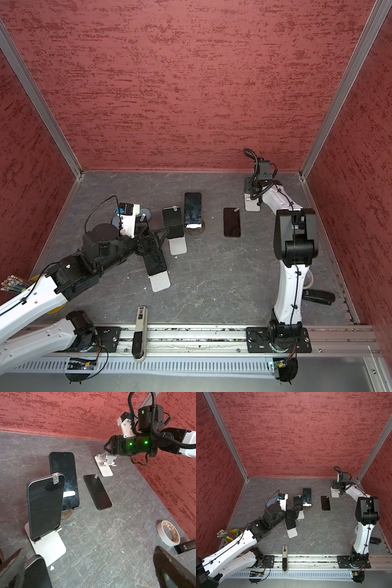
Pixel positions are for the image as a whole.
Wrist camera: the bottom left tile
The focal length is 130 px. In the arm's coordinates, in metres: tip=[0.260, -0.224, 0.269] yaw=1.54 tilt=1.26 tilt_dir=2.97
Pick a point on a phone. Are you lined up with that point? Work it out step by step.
Phone: pixel (36, 577)
Going straight down, the gripper lands at: (51, 582)
Offset right in the image ≈ -0.022 m
Offset up in the image ≈ 0.001 m
Image right, in the arm's axes = (cos(yaw), sin(yaw)) = (cos(1.54), sin(1.54)) = (0.031, 1.000)
Image up, in the arm's axes = (-sin(yaw), cos(yaw)) = (-1.000, 0.031)
Move = offset right * image right + offset up * image up = -0.022 * (0.031, 1.000) + 0.001 * (-1.000, 0.031) = (-0.002, -0.022) m
Target = tip + move = (0.260, -0.224) + (-0.002, -0.022) = (0.258, -0.246) m
Distance to move = sqrt((-0.002)^2 + (-0.022)^2) = 0.022 m
Lined up (within 0.02 m)? 0.022 >= 0.02, so no
